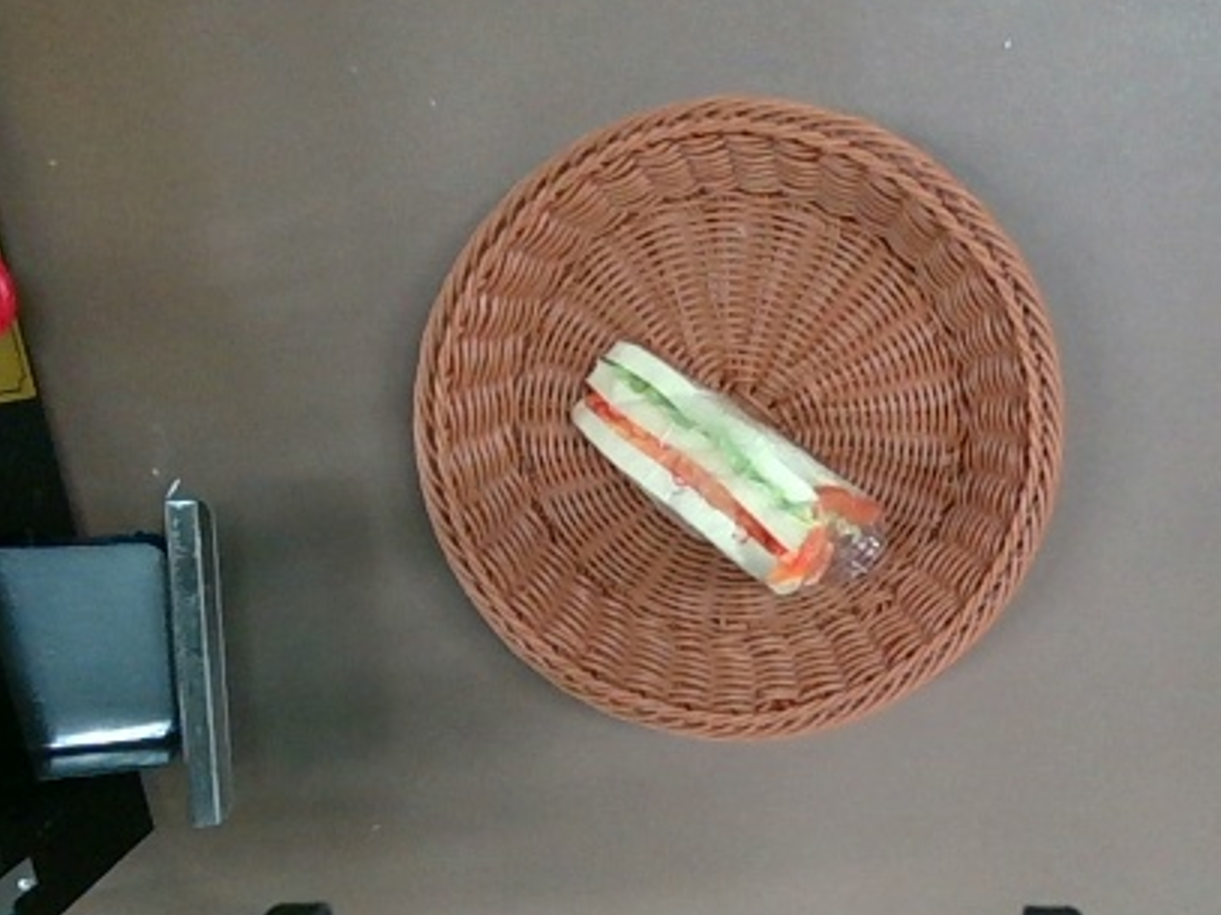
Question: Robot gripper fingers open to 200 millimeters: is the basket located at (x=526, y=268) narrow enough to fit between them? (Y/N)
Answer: N

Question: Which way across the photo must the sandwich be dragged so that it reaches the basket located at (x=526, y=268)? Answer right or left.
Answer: left

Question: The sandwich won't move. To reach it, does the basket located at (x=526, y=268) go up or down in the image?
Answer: down

